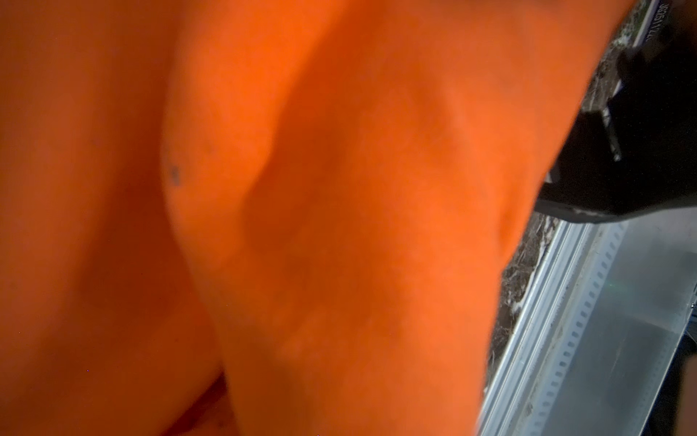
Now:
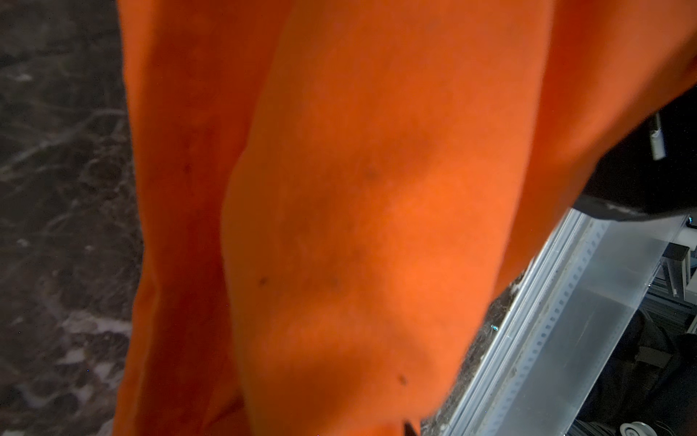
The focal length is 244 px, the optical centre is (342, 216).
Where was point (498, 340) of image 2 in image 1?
[504, 369]
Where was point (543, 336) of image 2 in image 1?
[563, 365]
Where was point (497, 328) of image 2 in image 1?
[499, 354]
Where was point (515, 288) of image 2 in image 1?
[516, 306]
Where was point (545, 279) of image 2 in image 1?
[553, 297]
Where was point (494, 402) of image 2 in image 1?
out of view
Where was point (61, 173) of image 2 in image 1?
out of view
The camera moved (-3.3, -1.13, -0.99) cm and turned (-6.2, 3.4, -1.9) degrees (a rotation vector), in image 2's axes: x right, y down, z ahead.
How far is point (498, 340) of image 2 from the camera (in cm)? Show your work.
Match in image 1: (504, 369)
Lens distortion: small, but non-square pixels can throw off triangulation
Depth by eye ≈ 25.5 cm
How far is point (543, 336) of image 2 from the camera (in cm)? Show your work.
Match in image 1: (563, 365)
Lens distortion: small, but non-square pixels can throw off triangulation
Depth by eye ≈ 31.5 cm
